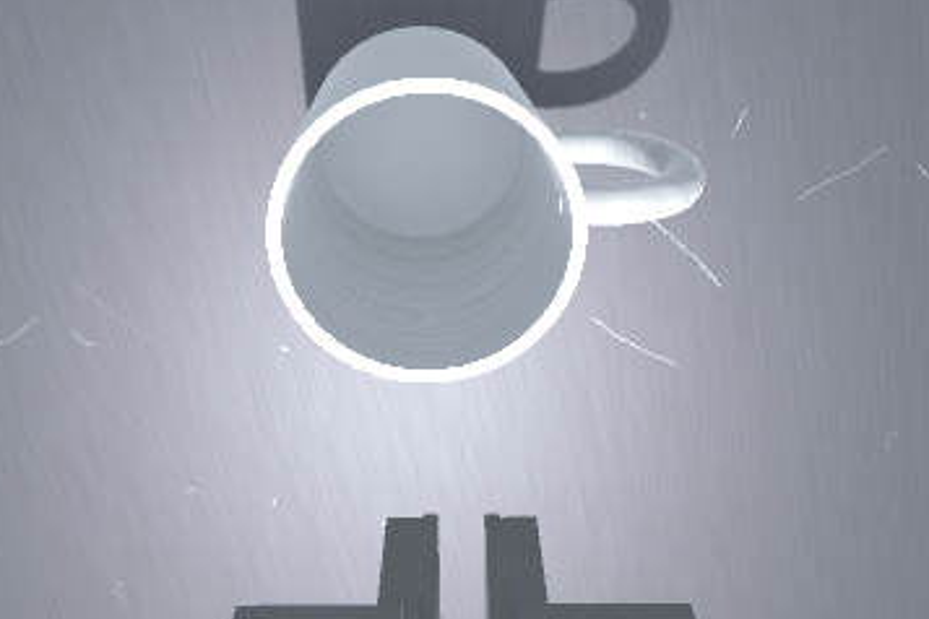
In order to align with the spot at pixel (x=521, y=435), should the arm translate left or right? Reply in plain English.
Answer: Relative to the gripper, the spot at pixel (x=521, y=435) is on the right.
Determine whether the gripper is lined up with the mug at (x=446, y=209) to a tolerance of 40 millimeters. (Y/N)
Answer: Y.
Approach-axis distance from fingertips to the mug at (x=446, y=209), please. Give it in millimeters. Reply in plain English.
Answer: The remaining forward travel before the fingers are even with the mug at (x=446, y=209) is 207 millimeters.
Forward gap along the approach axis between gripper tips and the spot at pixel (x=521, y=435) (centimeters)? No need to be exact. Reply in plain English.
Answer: The spot at pixel (x=521, y=435) lies ahead of the gripper tips, along the gripper axis, by 21 centimeters.
